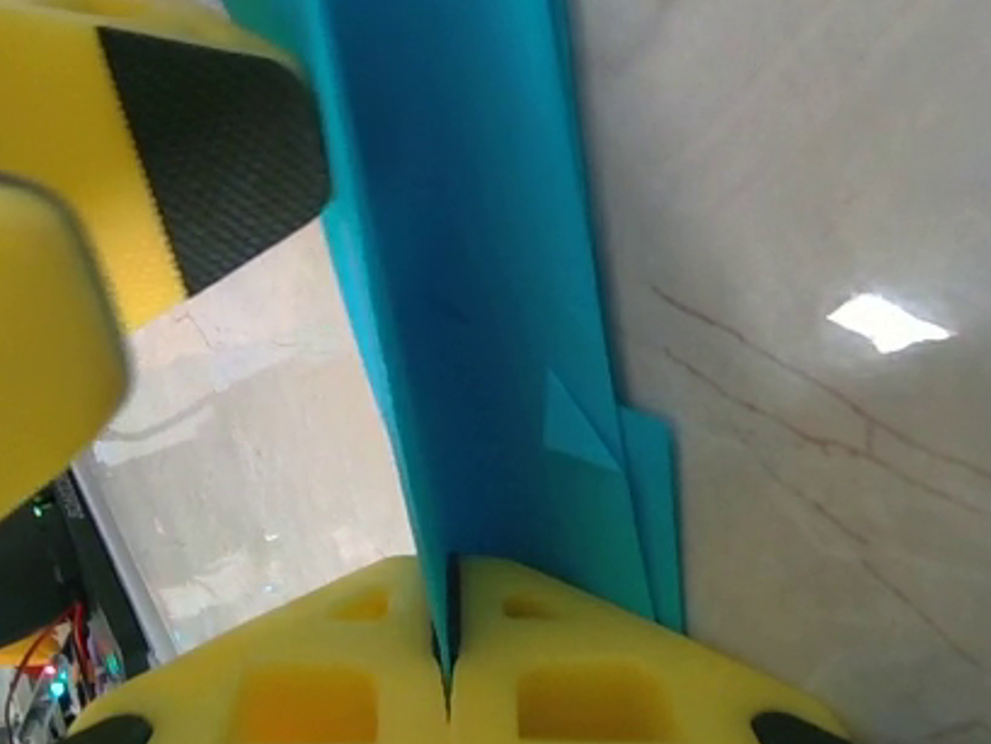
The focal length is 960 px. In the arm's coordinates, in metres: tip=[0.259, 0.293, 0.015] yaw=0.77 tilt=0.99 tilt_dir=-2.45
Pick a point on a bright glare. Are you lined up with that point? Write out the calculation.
Bright glare: at (868, 313)
Going straight down, the gripper lands at: (514, 578)
Gap right in the image ≈ 0.034 m
Gap up in the image ≈ 0.044 m
Image right, in the arm's axes = (cos(yaw), sin(yaw)) = (cos(0.77), sin(0.77)) = (0.718, 0.696)
Image up, in the arm's axes = (-sin(yaw), cos(yaw)) = (-0.696, 0.718)
Move = gap right · image right + gap up · image up = 0.034 · (0.718, 0.696) + 0.044 · (-0.696, 0.718) = (-0.006, 0.055) m
Target = tip + move = (0.259, 0.293) + (-0.006, 0.055) = (0.253, 0.348) m
Length of the move = √((-0.006)² + 0.055²) = 0.055 m
Lined up (within 0.02 m)? 0.055 ≥ 0.02, so no
